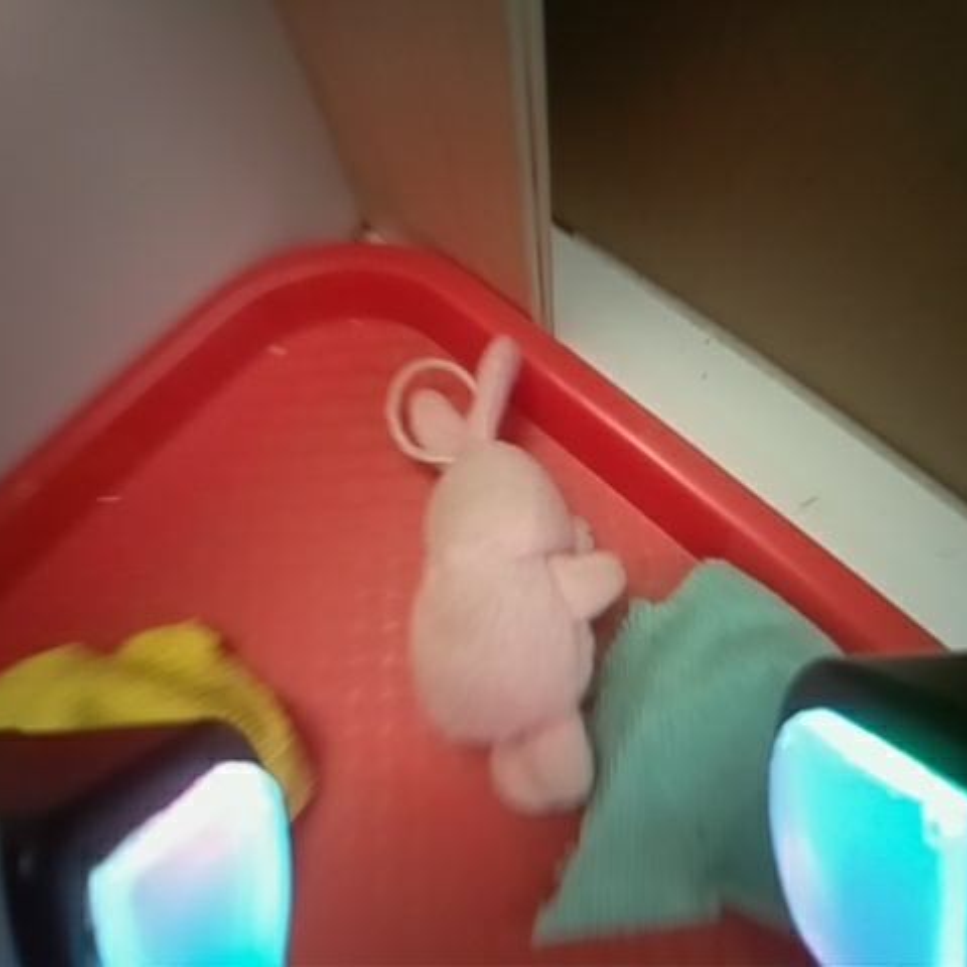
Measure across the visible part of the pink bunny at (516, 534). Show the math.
Actual span ≈ 11.3 cm
Edge pixels: (513, 341), (521, 810)
Span in the image = √((521 − 513)² + (810 − 341)²) = 469 px
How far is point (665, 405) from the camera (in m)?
0.187
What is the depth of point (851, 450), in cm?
18.1
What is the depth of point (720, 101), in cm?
14.0
